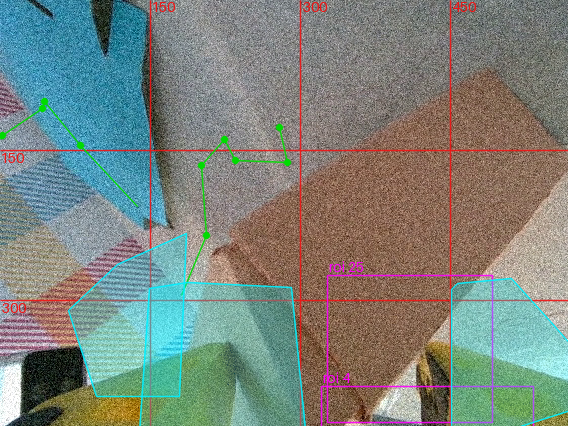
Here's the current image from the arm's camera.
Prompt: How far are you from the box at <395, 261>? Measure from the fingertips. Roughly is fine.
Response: About 3 centimeters

